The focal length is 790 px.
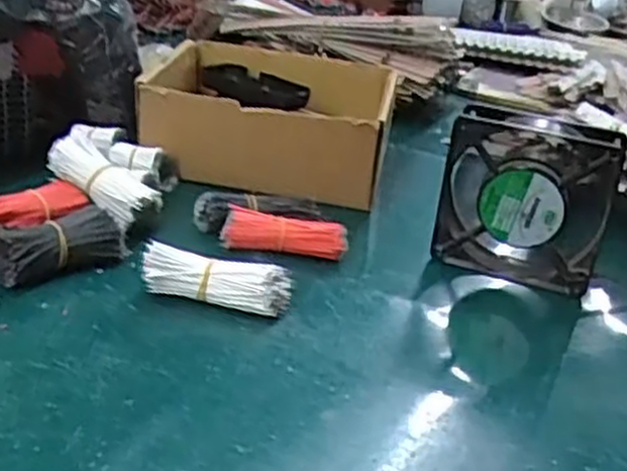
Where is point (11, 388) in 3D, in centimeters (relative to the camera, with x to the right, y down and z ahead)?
(-16.8, 8.5, 43.5)

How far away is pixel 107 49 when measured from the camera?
72.9cm

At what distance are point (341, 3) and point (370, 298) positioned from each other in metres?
1.517

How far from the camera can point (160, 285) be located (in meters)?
0.531

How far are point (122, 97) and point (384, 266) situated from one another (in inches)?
12.56

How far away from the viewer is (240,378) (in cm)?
46.8

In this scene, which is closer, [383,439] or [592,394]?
[383,439]

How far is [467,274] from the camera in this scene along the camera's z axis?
0.617m

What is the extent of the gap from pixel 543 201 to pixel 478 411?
0.611ft

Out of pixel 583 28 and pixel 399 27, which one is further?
pixel 583 28

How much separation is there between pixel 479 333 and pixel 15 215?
1.140 feet

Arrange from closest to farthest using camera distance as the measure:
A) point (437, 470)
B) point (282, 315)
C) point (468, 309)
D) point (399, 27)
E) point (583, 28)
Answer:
1. point (437, 470)
2. point (282, 315)
3. point (468, 309)
4. point (399, 27)
5. point (583, 28)

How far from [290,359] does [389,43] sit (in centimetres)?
61.1

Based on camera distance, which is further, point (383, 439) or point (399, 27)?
point (399, 27)

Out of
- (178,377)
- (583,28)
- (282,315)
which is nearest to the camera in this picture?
(178,377)

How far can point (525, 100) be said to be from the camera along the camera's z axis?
1.104 meters

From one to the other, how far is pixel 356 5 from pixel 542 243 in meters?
1.458

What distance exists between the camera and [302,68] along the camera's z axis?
857 mm

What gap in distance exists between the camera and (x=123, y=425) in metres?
0.418

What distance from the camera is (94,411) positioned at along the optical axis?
0.426m

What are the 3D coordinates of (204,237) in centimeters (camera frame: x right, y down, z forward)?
(-8.8, 0.1, 63.2)

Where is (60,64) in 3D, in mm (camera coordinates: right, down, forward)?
(-238, -161, 735)

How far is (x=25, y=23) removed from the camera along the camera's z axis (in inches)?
27.53
